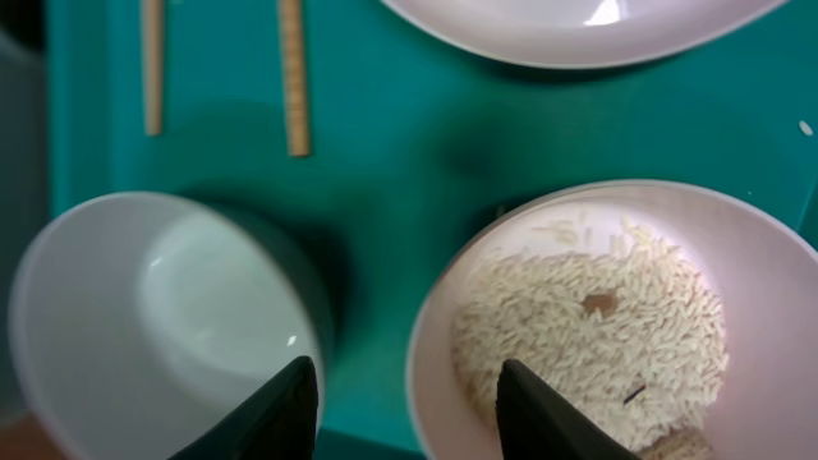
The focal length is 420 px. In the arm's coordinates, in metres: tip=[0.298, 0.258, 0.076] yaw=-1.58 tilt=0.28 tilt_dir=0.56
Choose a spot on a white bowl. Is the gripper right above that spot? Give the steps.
White bowl: at (166, 317)
Going straight down, the gripper lands at: (425, 310)
Error right in the image: about -0.123 m
Error up in the image: about -0.024 m
Image right, in the arm's axes = (cos(yaw), sin(yaw)) = (cos(-1.58), sin(-1.58)) = (-0.009, -1.000)
Image up, in the arm's axes = (-sin(yaw), cos(yaw)) = (1.000, -0.009)
Move = error right * image right + error up * image up = -0.123 * (-0.009, -1.000) + (-0.024) * (1.000, -0.009) = (-0.023, 0.123) m
Target = tip + move = (0.298, 0.258) + (-0.023, 0.123) = (0.275, 0.381) m
Distance to move = sqrt((-0.023)^2 + 0.123^2) = 0.125 m
Lined up (within 0.02 m)? 0.125 >= 0.02, so no
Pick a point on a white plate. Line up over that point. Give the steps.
White plate: at (555, 33)
Going straight down, the gripper lands at: (425, 310)
Error right in the image: about 0.039 m
Error up in the image: about 0.090 m
Image right, in the arm's axes = (cos(yaw), sin(yaw)) = (cos(-1.58), sin(-1.58)) = (-0.009, -1.000)
Image up, in the arm's axes = (-sin(yaw), cos(yaw)) = (1.000, -0.009)
Move = error right * image right + error up * image up = 0.039 * (-0.009, -1.000) + 0.090 * (1.000, -0.009) = (0.090, -0.040) m
Target = tip + move = (0.298, 0.258) + (0.090, -0.040) = (0.388, 0.218) m
Distance to move = sqrt(0.090^2 + (-0.040)^2) = 0.098 m
Lined up to begin with (within 0.02 m)? 0.098 >= 0.02, so no
